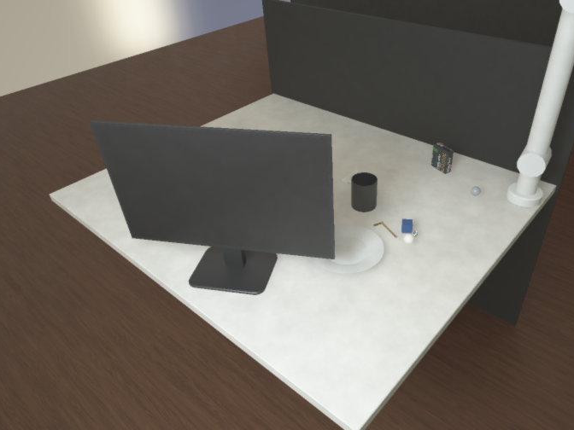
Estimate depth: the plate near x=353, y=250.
Roughly 1.36 m.
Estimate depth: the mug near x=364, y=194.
Roughly 1.47 m.
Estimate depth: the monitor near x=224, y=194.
Roughly 1.18 m.
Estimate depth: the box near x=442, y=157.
Roughly 1.64 m.
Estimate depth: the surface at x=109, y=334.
Roughly 2.16 m.
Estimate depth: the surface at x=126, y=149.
Roughly 1.17 m.
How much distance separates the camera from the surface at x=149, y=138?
It's 1.13 m away.
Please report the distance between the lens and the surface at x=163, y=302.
Looks like 2.29 m.
